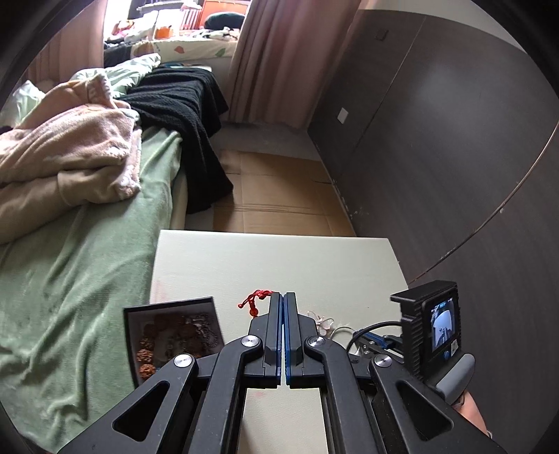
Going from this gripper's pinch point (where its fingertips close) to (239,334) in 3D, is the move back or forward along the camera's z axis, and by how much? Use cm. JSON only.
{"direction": "forward", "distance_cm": 12.2}

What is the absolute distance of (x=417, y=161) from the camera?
2.190 ft

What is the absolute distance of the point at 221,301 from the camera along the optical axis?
0.270 meters

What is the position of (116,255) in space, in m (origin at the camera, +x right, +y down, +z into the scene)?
(-0.250, 0.020, 0.256)

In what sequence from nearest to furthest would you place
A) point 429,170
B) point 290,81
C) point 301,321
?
1. point 301,321
2. point 429,170
3. point 290,81

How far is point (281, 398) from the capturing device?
215 mm

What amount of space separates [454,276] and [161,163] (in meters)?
0.887

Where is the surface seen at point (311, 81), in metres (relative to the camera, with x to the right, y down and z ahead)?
(0.208, -1.107, 1.164)

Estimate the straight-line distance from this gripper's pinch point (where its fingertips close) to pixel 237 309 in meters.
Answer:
0.160

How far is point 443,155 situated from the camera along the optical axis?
1.792ft

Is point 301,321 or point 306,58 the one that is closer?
point 301,321

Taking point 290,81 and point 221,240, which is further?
point 290,81

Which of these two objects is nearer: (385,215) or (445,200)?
(445,200)

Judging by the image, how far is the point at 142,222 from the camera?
31.0cm

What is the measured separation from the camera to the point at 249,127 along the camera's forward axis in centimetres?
141.7

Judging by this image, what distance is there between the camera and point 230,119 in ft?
4.370

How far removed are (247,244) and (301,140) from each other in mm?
1414

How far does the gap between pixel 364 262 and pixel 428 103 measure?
736 millimetres

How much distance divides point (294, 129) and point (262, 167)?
2.089 ft

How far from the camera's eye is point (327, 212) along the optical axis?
1.100 m

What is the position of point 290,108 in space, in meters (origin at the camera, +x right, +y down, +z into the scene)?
(0.071, -0.985, 1.353)

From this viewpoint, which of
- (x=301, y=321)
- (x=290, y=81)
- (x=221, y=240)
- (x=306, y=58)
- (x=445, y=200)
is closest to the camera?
(x=301, y=321)

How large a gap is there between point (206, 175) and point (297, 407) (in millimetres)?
726

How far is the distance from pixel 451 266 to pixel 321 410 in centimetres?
61.9

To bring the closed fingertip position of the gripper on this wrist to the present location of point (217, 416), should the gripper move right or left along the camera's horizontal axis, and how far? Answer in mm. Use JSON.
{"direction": "left", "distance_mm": 17}

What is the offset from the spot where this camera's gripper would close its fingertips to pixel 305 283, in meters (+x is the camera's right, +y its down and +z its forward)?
(0.038, 0.026, 0.191)

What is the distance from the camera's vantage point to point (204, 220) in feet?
2.855
